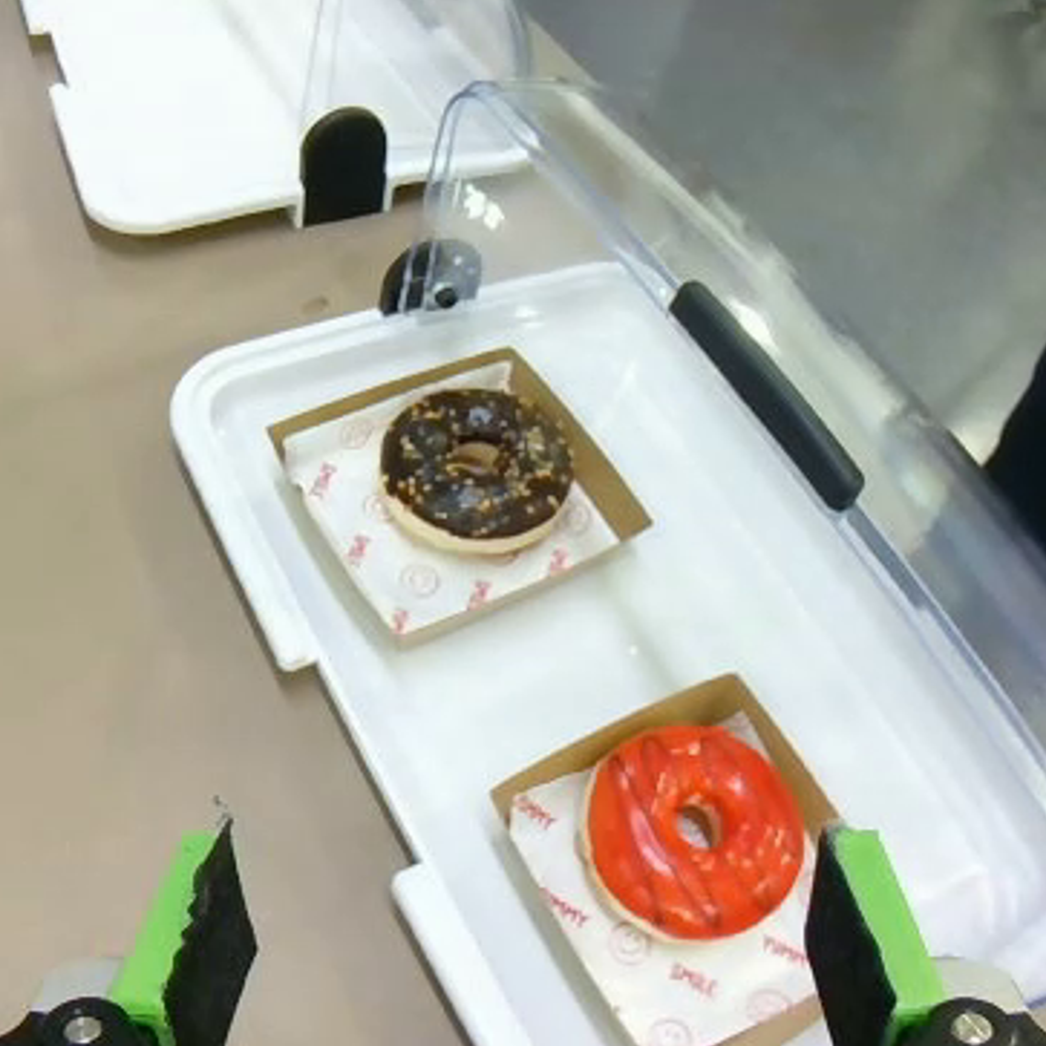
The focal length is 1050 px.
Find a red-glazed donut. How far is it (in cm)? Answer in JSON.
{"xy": [681, 773], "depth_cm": 41.3}
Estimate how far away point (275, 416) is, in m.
0.506
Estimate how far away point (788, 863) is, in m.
0.403
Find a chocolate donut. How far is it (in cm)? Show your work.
Pixel: (476, 456)
Edges: (381, 471), (571, 471)
Size in the image = 571 - 381 = 190 px
Real size ~ 9.0 cm
Distance from the camera = focal length * real size / size in the image = 1050 * 9.0 / 190 = 49.7 cm
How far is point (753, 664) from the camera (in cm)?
49.3
